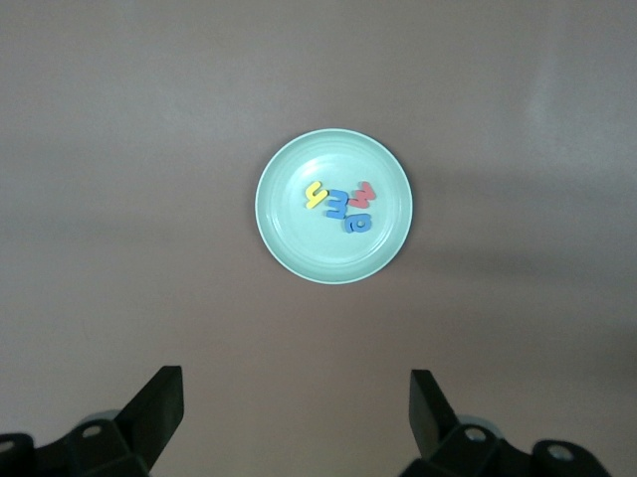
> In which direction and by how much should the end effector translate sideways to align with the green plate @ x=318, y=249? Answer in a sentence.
In the left-right direction, the green plate @ x=318, y=249 is displaced from the claw by 6 mm to the right.
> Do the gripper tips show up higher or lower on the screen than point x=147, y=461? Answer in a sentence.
The gripper tips are higher in the picture.
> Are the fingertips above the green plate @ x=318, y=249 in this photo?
No.
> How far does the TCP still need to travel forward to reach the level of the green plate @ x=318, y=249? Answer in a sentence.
Only counting the approach direction, the green plate @ x=318, y=249 is forward of the fingertip plane by 368 mm.
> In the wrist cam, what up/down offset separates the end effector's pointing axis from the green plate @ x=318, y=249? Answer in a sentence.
In the tool frame, the up-or-down offset from the tool line to the green plate @ x=318, y=249 is 20 mm up.
